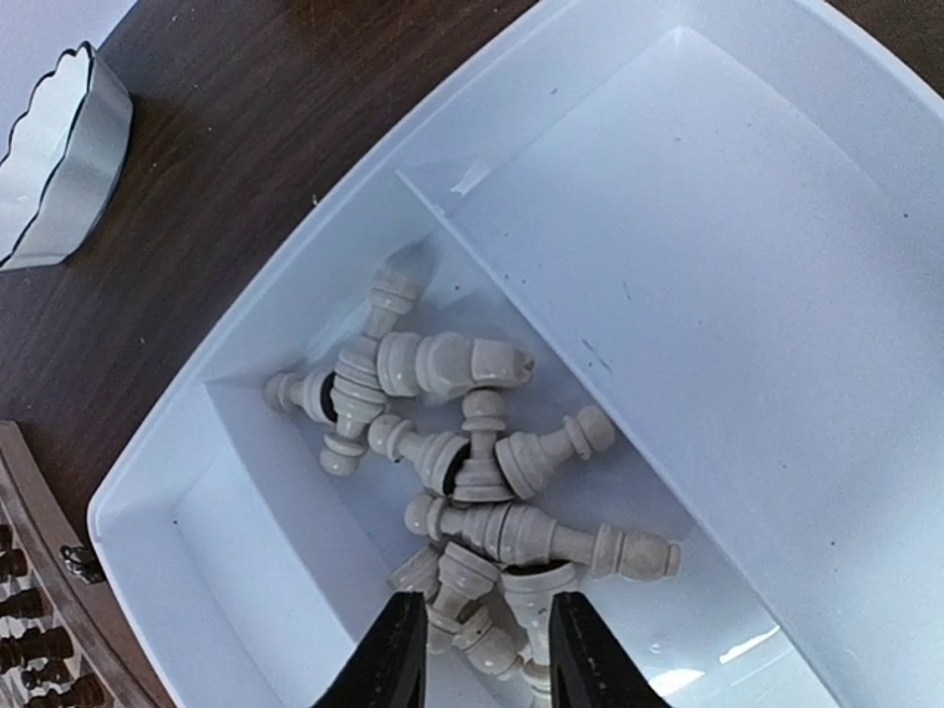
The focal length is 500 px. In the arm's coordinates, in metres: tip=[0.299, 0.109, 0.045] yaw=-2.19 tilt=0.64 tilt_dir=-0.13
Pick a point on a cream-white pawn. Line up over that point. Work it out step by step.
Cream-white pawn: pixel (528, 457)
Spot straight below the gripper: (514, 588)
Error right in the picture ≈ 0.004 m
Error up in the picture ≈ 0.032 m
Picture right, in the arm's axes = (cos(yaw), sin(yaw)) = (cos(-2.19), sin(-2.19)) = (-0.580, -0.814)
Picture up, in the arm's axes = (-sin(yaw), cos(yaw)) = (0.814, -0.580)
Move = error right × picture right + error up × picture up = 0.004 × (-0.580, -0.814) + 0.032 × (0.814, -0.580) = (0.024, -0.022) m
New position = tip + move = (0.299, 0.109) + (0.024, -0.022) = (0.323, 0.087) m
Distance to move = √(0.024² + (-0.022)²) = 0.033 m
Lined up already (within 0.02 m)? 0.033 ≥ 0.02, so no
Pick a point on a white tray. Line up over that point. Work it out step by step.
White tray: pixel (680, 195)
Spot straight below the gripper: (514, 588)
Error right in the picture ≈ 0.045 m
Error up in the picture ≈ 0.099 m
Picture right, in the arm's axes = (cos(yaw), sin(yaw)) = (cos(-2.19), sin(-2.19)) = (-0.580, -0.814)
Picture up, in the arm's axes = (-sin(yaw), cos(yaw)) = (0.814, -0.580)
Move = error right × picture right + error up × picture up = 0.045 × (-0.580, -0.814) + 0.099 × (0.814, -0.580) = (0.054, -0.094) m
New position = tip + move = (0.299, 0.109) + (0.054, -0.094) = (0.353, 0.015) m
Distance to move = √(0.054² + (-0.094)²) = 0.108 m
Lined up already (within 0.02 m)? 0.108 ≥ 0.02, so no
